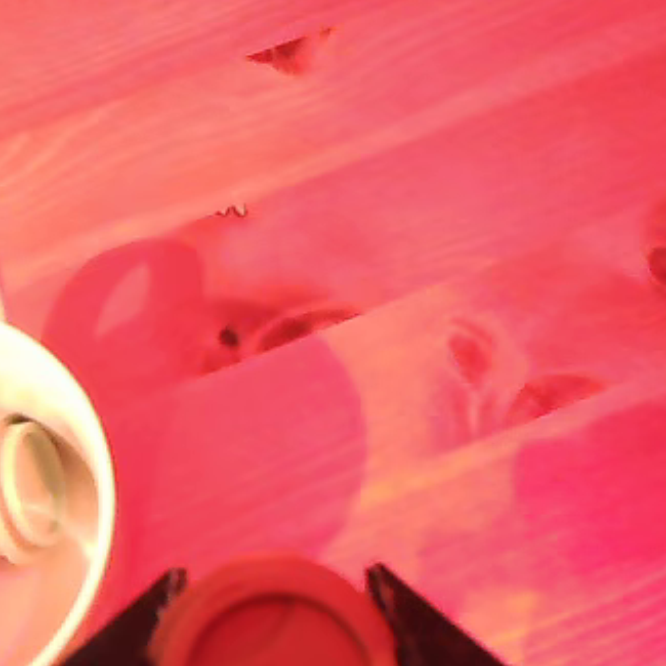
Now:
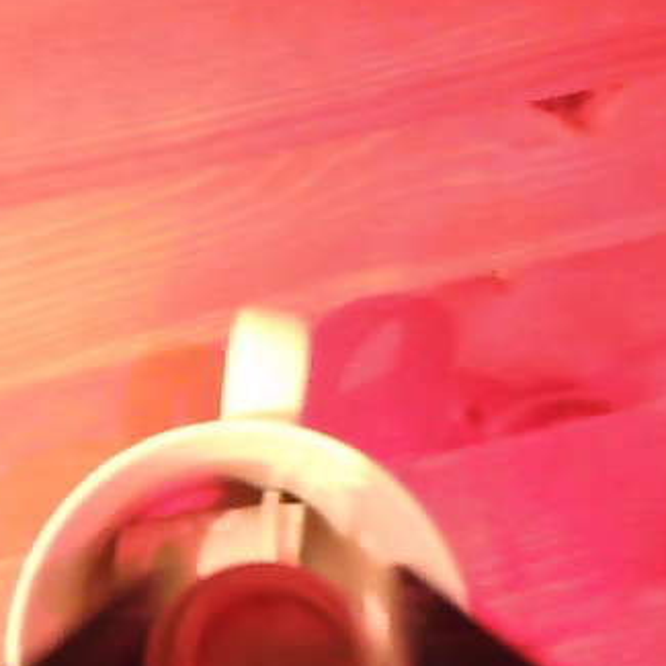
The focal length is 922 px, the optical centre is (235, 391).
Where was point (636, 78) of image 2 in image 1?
[343, 20]
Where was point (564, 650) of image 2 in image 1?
[334, 546]
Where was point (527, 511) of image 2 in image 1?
[289, 418]
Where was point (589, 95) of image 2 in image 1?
[300, 42]
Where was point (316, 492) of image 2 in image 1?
[22, 399]
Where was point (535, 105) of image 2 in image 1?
[251, 58]
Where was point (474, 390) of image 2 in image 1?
[225, 315]
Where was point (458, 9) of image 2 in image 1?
out of view
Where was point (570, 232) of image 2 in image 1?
[299, 161]
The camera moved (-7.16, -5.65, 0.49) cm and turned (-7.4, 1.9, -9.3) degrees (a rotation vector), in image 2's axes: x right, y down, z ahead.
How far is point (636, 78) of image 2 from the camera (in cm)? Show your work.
Match in image 1: (343, 20)
Lens distortion: small
Without the rotation = (343, 20) rotated by (7.4, -1.9, 9.3) degrees = (390, -102)
Parallax in x = 390 - 636 = -246 px
Pixels from centre = 390 - 235 = 155 px
Depth = (focal length * move right - pixels from centre * move ahead) / parallax = (922 * (-7.16) - 155 * 0.49) / (-246) = (-6601.52 - 75.95) / (-246) = -6677.47 / (-246) = 27.1 cm
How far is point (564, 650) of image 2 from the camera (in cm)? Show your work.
Match in image 1: (334, 546)
Lens distortion: small
Without the rotation = (334, 546) rotated by (7.4, -1.9, 9.3) degrees = (286, 437)
Parallax in x = 286 - 564 = -278 px
Pixels from centre = 286 - 235 = 51 px
Depth = (focal length * move right - pixels from centre * move ahead) / parallax = (922 * (-7.16) - 51 * 0.49) / (-278) = (-6601.52 - 24.99) / (-278) = -6626.51 / (-278) = 23.8 cm
